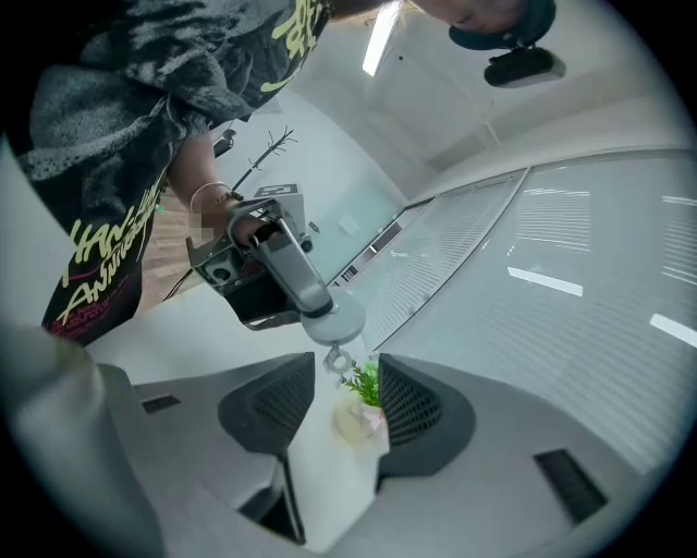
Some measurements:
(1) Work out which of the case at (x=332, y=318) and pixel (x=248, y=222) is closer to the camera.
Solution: The case at (x=332, y=318).
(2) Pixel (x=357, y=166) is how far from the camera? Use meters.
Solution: 2.266 m.
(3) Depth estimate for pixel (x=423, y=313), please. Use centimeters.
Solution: 66.2 cm.
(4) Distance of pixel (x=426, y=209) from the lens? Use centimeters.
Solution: 158.3 cm.
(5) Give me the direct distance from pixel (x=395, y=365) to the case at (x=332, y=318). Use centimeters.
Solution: 5.7 cm.
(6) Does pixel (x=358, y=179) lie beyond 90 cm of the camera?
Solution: Yes.
